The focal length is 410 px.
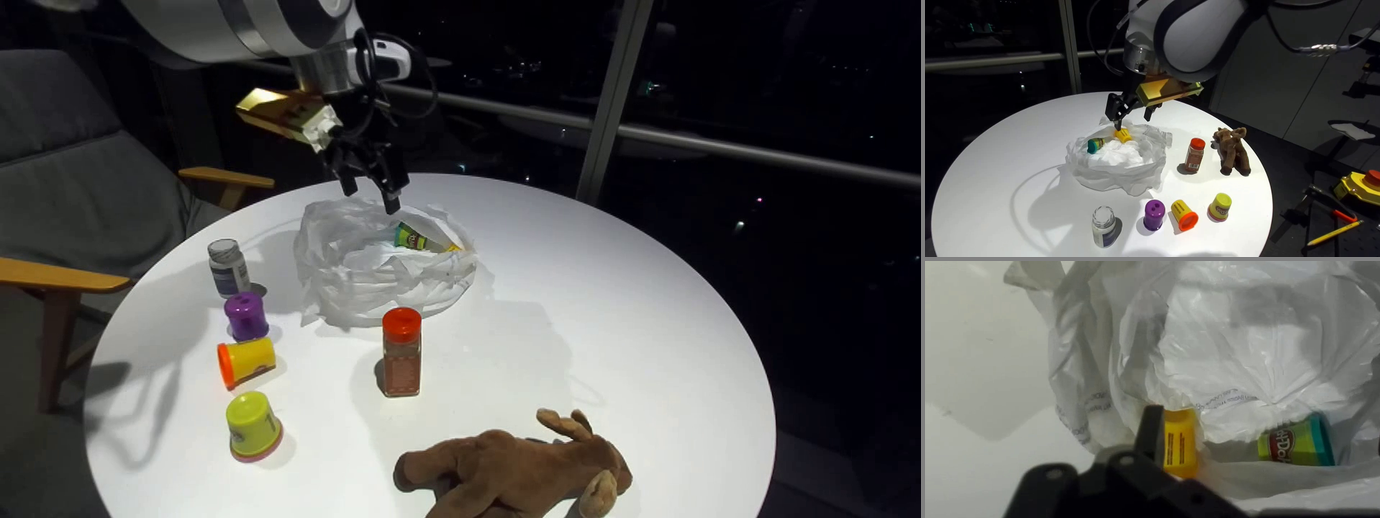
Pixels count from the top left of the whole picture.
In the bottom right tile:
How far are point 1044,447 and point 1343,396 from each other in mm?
278

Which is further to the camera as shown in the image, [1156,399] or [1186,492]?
[1156,399]

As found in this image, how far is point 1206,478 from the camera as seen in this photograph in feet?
1.148

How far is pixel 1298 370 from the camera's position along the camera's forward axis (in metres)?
0.301

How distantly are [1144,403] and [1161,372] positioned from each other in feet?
0.093

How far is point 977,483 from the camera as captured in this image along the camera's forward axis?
45.1 centimetres

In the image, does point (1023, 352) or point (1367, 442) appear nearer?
point (1367, 442)

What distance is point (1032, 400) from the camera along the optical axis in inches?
14.83

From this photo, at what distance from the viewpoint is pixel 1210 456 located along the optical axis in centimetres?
35.8

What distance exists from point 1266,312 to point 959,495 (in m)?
0.378

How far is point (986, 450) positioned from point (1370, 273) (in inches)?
14.66

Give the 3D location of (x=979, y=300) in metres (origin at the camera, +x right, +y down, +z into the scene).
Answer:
(-0.131, -0.069, 0.323)

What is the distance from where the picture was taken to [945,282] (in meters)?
0.318

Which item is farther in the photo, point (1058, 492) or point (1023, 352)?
point (1023, 352)

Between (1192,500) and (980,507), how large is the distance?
441 millimetres

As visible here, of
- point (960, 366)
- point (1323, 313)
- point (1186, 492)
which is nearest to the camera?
point (1186, 492)

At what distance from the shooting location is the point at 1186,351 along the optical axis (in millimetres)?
309

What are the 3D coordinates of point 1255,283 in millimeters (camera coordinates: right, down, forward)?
(71, -74, 273)

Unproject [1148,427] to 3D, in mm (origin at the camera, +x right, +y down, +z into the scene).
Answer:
(-1, 13, 138)

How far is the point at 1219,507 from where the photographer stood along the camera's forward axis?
0.090 m

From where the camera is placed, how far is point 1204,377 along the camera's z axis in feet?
1.041

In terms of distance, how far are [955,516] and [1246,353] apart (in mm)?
383

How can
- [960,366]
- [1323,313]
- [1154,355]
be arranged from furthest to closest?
[960,366] > [1154,355] > [1323,313]
